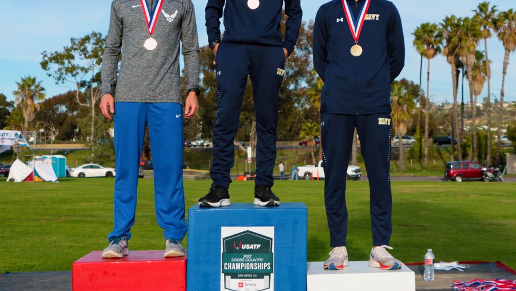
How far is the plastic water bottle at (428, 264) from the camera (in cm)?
511.7
